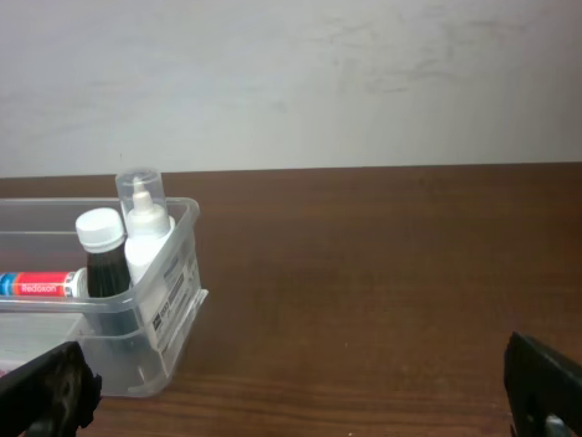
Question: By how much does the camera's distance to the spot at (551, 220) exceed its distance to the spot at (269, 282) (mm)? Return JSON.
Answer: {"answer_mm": 65}

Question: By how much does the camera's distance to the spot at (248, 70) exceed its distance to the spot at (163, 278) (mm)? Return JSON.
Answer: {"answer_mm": 292}

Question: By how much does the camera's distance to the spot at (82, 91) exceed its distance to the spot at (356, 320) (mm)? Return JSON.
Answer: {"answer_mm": 259}

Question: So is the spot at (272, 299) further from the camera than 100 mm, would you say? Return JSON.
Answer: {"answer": true}

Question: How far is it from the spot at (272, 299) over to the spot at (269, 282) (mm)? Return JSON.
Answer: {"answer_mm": 25}

